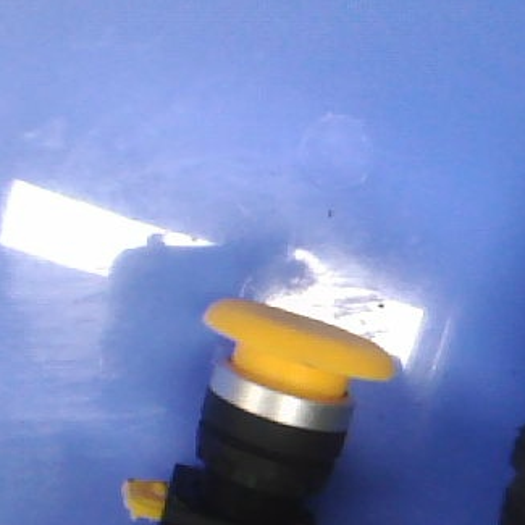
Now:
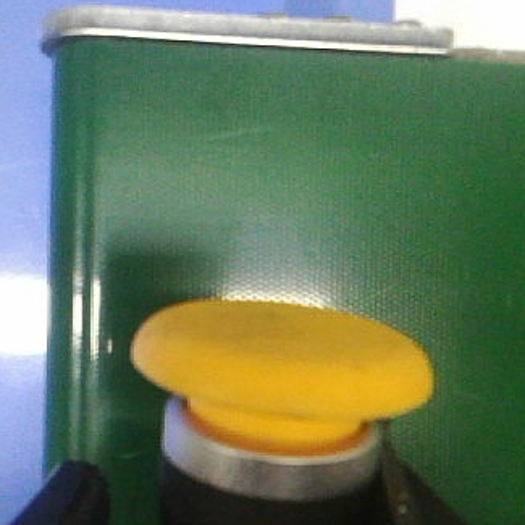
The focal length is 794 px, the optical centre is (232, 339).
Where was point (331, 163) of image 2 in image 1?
out of view
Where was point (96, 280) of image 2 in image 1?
out of view
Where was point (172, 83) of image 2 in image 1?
out of view
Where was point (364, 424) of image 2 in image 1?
moved
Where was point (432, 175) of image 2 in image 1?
out of view
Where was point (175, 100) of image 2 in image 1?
out of view
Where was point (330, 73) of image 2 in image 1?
out of view
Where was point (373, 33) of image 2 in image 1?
out of view
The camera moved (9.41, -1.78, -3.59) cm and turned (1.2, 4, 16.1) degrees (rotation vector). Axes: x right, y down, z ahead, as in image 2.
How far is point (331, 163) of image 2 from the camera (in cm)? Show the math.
Same point in image 1: out of view, so can't triangulate
Estimated depth ≈ 15.3 cm
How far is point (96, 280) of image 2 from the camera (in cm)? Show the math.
Same point in image 1: out of view, so can't triangulate
Estimated depth ≈ 15.1 cm
